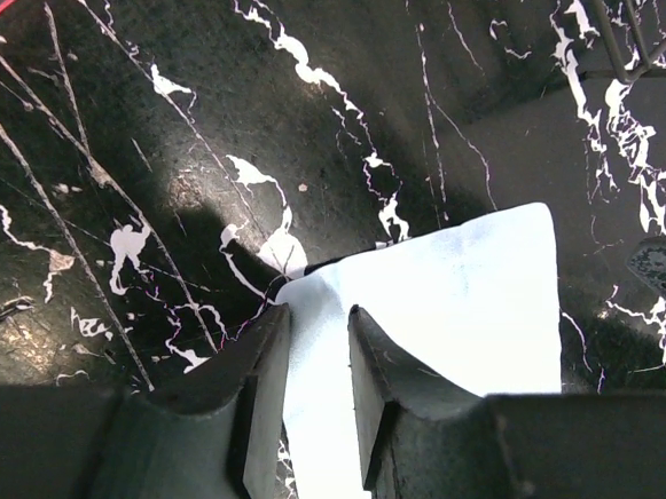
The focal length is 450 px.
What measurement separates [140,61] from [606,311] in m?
0.24

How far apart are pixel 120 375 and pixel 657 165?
0.26 m

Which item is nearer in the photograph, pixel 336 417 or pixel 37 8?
pixel 37 8

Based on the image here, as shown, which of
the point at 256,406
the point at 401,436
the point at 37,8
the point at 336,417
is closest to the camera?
the point at 401,436

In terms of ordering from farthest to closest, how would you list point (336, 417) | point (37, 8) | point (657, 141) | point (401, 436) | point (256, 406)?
1. point (657, 141)
2. point (336, 417)
3. point (37, 8)
4. point (256, 406)
5. point (401, 436)

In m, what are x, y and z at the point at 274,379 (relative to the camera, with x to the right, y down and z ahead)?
(-0.015, 0.034, 0.115)

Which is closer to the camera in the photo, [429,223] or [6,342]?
[6,342]

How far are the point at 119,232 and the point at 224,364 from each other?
5.8cm

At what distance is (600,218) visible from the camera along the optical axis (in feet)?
0.70

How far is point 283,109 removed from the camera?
14.2 centimetres

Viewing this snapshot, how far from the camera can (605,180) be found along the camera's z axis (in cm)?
21.2

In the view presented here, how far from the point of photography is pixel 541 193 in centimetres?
19.5

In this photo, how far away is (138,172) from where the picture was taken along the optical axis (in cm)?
12.7

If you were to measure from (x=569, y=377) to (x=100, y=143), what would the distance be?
0.755 feet

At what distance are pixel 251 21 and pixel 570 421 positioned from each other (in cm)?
13.6

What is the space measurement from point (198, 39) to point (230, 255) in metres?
0.06

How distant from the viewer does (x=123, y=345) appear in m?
0.13

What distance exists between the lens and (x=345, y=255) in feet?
0.52

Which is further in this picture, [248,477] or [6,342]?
[6,342]

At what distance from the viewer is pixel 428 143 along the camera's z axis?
16.7 cm

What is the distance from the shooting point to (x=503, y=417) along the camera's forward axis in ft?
0.11

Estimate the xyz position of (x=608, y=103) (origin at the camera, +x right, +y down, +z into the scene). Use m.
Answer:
(0.124, -0.066, 0.204)

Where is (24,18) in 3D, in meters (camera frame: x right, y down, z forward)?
(-0.077, -0.058, 0.110)
